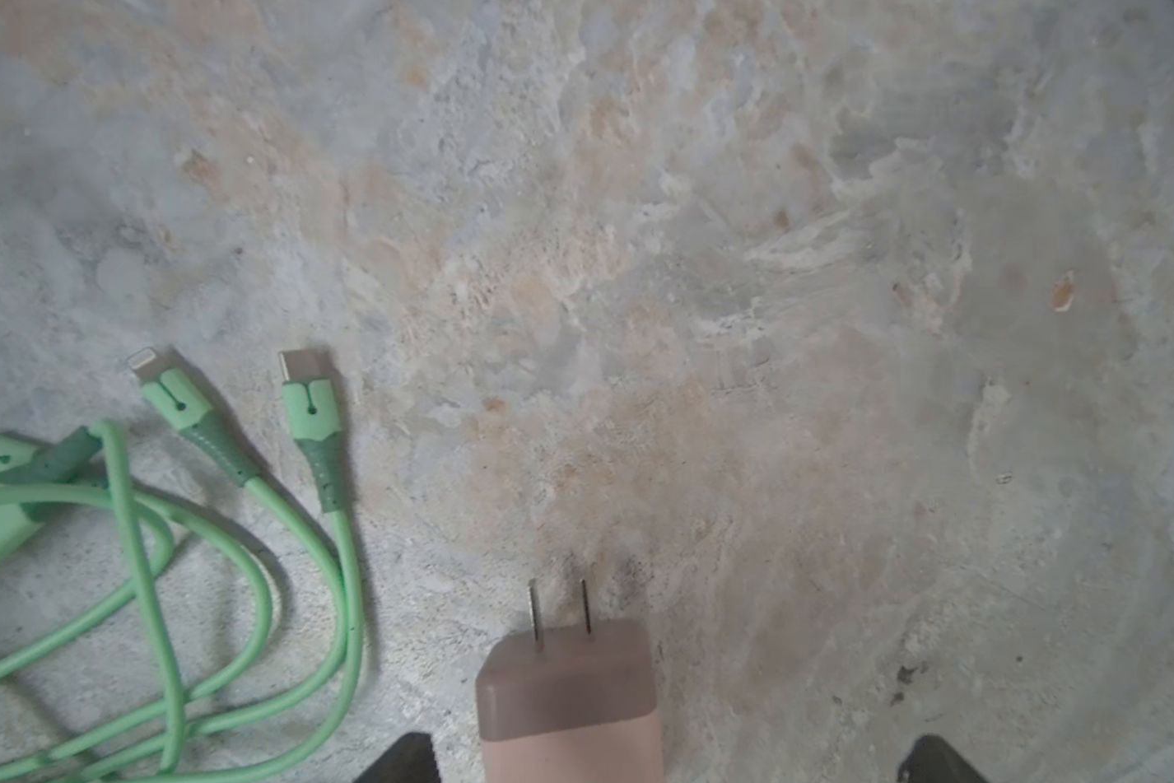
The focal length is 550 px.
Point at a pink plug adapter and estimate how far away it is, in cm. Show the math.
Location: (566, 690)
Edges: (480, 737), (658, 713)
Size in the image = √((658 - 480)² + (737 - 713)²) = 180 px
True size ≈ 4.1 cm
Distance from the camera = focal length × true size / size in the image = 550 × 4.1 / 180 = 12.5 cm
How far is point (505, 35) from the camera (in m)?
0.153
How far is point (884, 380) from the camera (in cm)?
16.4
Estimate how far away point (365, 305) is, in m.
0.149
